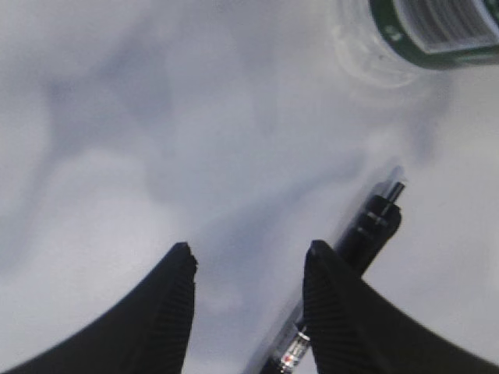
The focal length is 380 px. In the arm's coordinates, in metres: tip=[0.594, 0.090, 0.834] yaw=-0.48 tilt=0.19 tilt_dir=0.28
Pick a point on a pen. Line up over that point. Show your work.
Pen: pixel (355, 258)
Spot straight below the gripper: (231, 205)
Offset right in the image ≈ 0.051 m
Offset up in the image ≈ -0.024 m
Image right, in the arm's axes = (cos(yaw), sin(yaw)) = (cos(-0.48), sin(-0.48)) = (0.887, -0.462)
Image up, in the arm's axes = (-sin(yaw), cos(yaw)) = (0.462, 0.887)
Move = offset right × image right + offset up × image up = 0.051 × (0.887, -0.462) + (-0.024) × (0.462, 0.887) = (0.034, -0.045) m
Target = tip + move = (0.594, 0.090) + (0.034, -0.045) = (0.628, 0.045) m
Distance to move = √(0.034² + (-0.045)²) = 0.056 m
Already lined up (within 0.02 m)? 0.056 ≥ 0.02, so no
